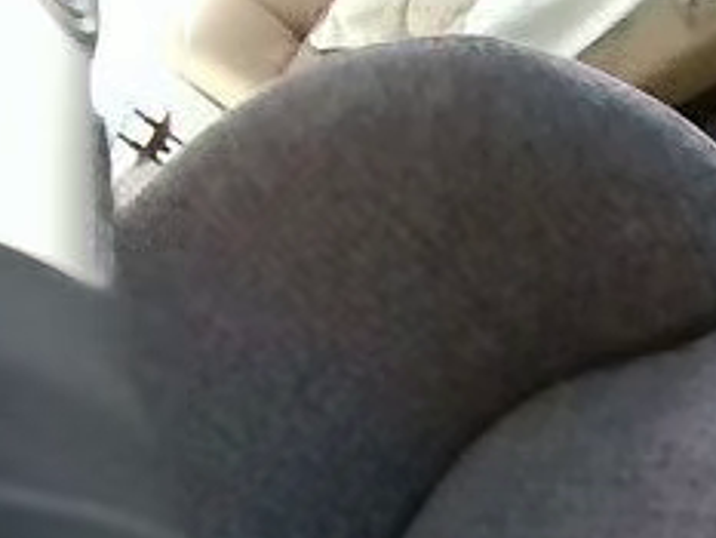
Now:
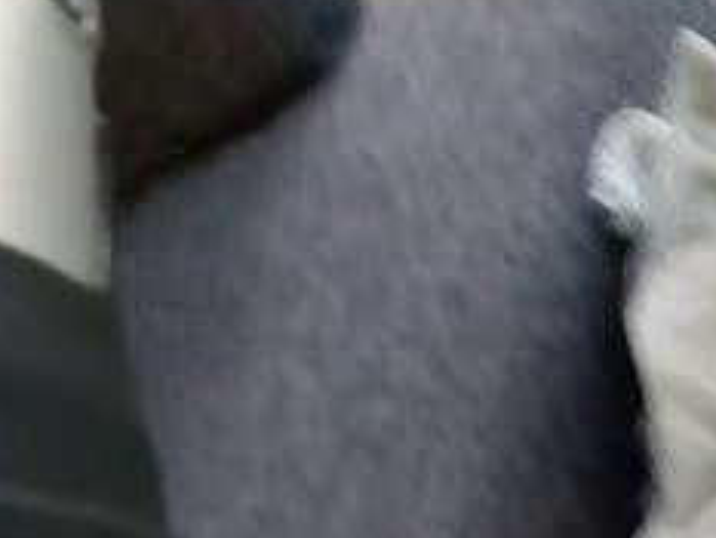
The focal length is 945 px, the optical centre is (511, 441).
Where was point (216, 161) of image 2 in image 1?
[632, 371]
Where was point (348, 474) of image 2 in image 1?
out of view
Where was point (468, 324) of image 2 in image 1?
out of view
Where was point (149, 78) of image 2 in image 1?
[597, 304]
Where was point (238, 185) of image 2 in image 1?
[654, 392]
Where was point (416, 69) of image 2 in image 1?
out of view
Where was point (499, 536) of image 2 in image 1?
out of view
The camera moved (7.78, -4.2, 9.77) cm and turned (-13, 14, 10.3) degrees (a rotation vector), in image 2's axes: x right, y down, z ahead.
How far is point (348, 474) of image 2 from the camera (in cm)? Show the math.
Same point in image 1: out of view, so can't triangulate
Estimated depth ~ 41.3 cm
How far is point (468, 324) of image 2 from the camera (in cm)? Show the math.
Same point in image 1: out of view, so can't triangulate
Estimated depth ~ 40.1 cm
